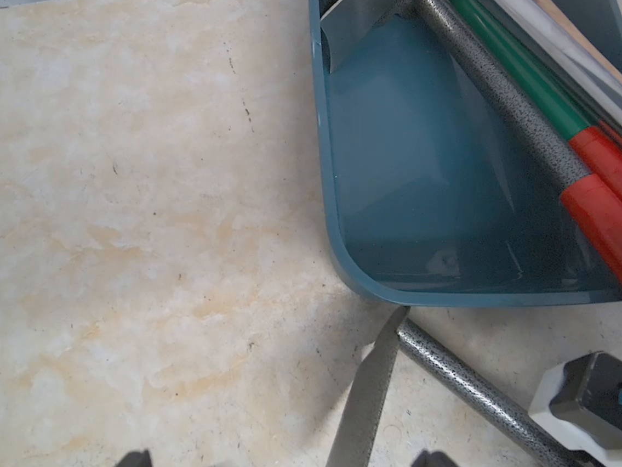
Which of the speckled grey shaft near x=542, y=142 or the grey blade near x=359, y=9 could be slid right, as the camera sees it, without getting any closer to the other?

the speckled grey shaft

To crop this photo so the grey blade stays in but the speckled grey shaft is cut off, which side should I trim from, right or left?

right

